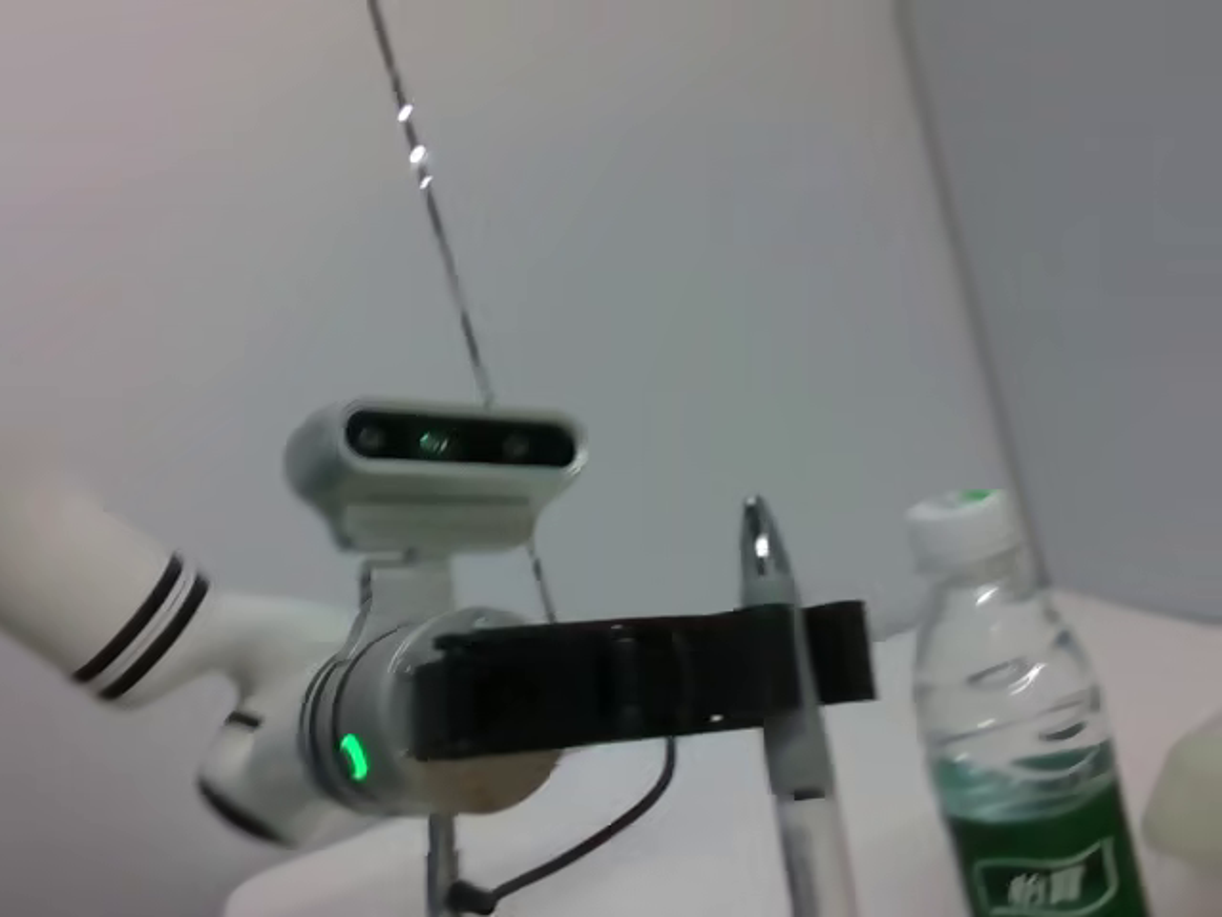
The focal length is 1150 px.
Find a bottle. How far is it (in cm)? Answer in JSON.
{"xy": [1020, 755], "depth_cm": 36.8}
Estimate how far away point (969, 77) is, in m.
0.772
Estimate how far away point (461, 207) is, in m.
0.806
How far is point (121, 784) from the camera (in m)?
0.732
